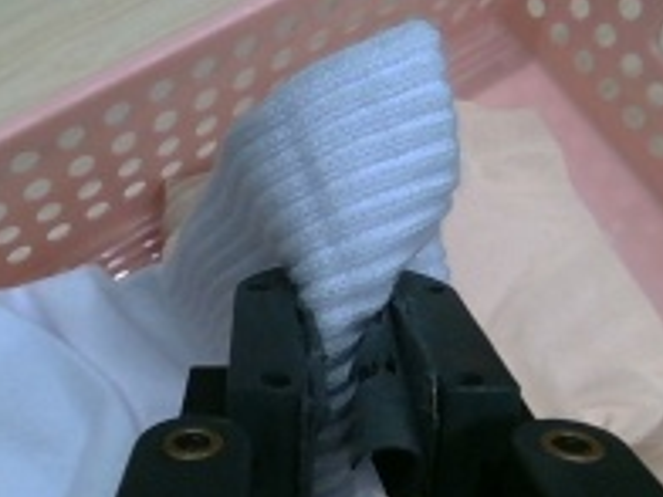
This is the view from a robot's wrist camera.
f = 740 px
### how far is it the white ribbed cloth at 346,201 to the pink basket at 644,42
Answer in inches. Roughly is fine.
About 9 in.

### Tell me if the white ribbed cloth at 346,201 is nearer to the camera than 2 in. Answer yes or no.
No.

### Please report how much more distance separates the camera from the pink basket at 644,42 than from point 302,441. Answer in inches. Roughly is fine.
About 8 in.

### I'd like the distance from the camera to point 593,103. Answer in inches. Roughly is fine.
About 12 in.

### Identify the one closer to the camera: point 444,366 or point 522,333.
Point 444,366.

